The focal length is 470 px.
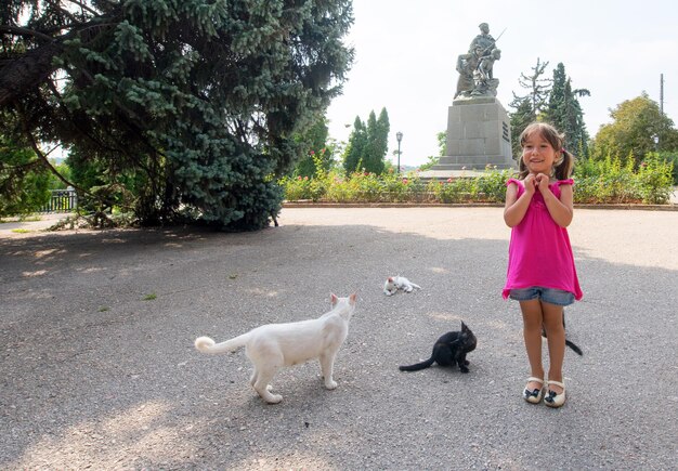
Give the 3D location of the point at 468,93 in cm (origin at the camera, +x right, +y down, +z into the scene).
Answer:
(571, -626, 2073)

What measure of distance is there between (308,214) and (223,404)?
37.5 ft

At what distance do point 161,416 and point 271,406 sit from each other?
60cm

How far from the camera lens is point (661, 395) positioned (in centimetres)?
276

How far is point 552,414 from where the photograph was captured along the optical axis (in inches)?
101

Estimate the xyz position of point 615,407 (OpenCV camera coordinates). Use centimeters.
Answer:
(155, 96, 263)

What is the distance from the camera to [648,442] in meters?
2.29

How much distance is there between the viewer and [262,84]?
25.4ft

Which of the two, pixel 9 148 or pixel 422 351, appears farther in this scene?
pixel 9 148

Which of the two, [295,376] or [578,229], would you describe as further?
[578,229]

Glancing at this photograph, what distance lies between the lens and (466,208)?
1454 cm

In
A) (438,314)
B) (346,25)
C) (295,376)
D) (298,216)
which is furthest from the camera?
(298,216)

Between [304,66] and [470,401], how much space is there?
7.87 meters

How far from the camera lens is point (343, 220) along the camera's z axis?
12.2m

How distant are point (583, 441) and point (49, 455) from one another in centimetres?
259

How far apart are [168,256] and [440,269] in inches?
169

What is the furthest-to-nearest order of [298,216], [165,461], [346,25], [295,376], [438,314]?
1. [298,216]
2. [346,25]
3. [438,314]
4. [295,376]
5. [165,461]

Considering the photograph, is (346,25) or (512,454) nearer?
(512,454)

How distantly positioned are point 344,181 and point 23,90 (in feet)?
39.4

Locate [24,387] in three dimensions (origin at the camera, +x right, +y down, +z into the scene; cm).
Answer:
(-201, 97, 301)

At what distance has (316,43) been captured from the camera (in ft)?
29.6

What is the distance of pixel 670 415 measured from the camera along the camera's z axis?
2.54 meters

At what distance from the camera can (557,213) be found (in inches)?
99.4
